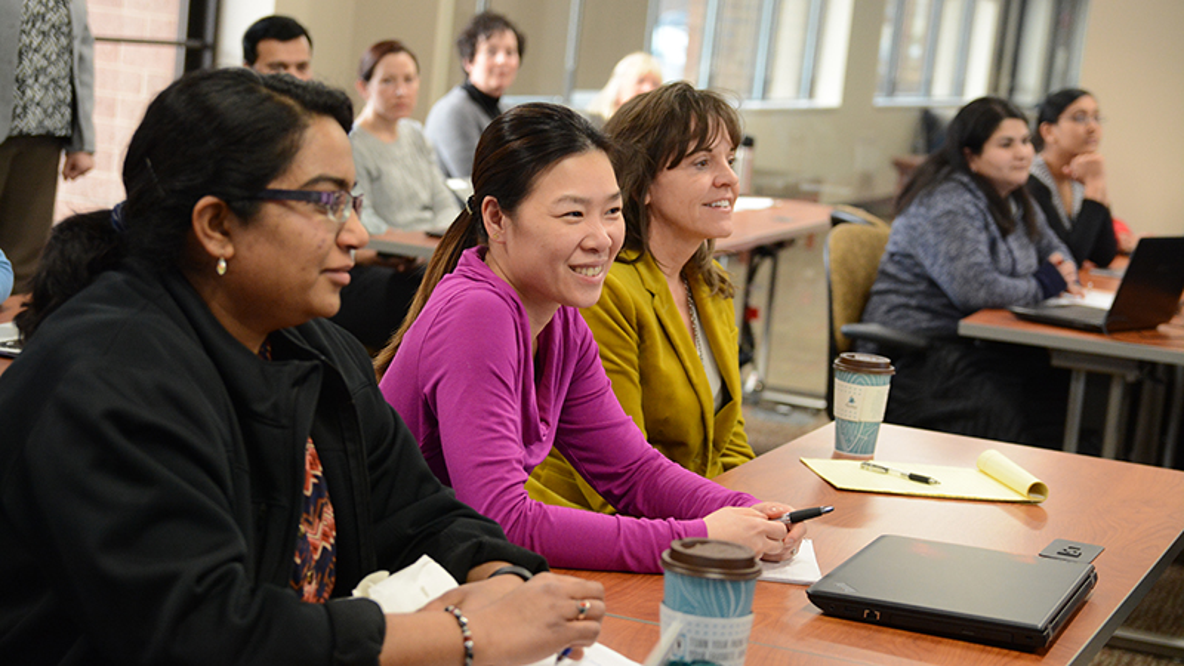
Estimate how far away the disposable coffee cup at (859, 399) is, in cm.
402.5
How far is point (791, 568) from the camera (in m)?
3.379
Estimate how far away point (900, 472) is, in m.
3.926
